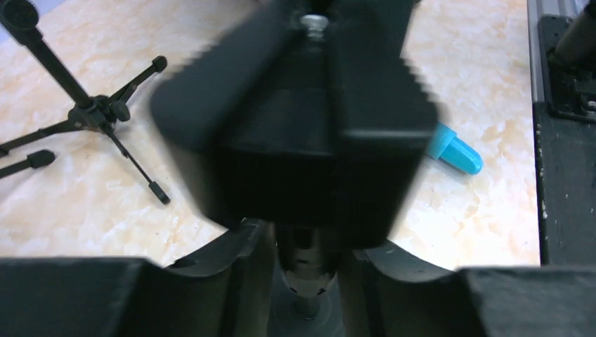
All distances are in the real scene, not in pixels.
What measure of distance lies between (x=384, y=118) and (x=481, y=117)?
0.344m

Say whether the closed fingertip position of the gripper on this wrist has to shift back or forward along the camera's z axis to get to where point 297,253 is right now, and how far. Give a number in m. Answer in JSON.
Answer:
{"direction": "back", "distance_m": 0.048}

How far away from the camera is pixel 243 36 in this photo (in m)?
0.068

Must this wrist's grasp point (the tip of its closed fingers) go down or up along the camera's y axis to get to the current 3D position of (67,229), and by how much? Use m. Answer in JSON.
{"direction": "down", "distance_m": 0.037}

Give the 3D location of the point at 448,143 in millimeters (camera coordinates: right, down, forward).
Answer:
(137, -24, 285)

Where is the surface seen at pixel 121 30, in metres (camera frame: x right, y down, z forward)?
(-0.270, -0.205, 0.446)

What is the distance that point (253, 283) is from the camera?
8.6cm

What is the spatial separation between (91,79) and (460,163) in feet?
1.464

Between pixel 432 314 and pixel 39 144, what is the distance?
421 millimetres

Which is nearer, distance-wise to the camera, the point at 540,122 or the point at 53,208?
the point at 53,208

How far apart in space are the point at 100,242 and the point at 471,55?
0.473 meters

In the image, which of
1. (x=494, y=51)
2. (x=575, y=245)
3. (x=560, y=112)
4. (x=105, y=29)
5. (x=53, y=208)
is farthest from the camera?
(x=105, y=29)

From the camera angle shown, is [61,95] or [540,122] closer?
[540,122]

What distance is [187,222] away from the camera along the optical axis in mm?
275

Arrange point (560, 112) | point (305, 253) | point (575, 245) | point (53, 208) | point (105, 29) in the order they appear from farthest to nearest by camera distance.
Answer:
point (105, 29), point (560, 112), point (53, 208), point (575, 245), point (305, 253)

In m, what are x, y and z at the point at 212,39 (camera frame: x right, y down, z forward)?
(-0.128, -0.183, 0.428)

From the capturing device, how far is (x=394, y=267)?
7.1 cm

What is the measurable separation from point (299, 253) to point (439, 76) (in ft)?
1.161

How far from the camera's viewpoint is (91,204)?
0.286 m

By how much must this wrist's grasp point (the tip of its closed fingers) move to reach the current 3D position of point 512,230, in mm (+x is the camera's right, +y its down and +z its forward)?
(184, 35, 115)

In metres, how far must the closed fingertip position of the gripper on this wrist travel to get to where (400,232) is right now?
0.149

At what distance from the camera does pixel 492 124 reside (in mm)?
331

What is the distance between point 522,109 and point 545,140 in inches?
1.85

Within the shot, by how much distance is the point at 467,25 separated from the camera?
433 millimetres

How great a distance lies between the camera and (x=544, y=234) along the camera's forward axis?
261mm

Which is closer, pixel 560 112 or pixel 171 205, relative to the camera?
pixel 171 205

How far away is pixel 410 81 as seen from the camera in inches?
2.23
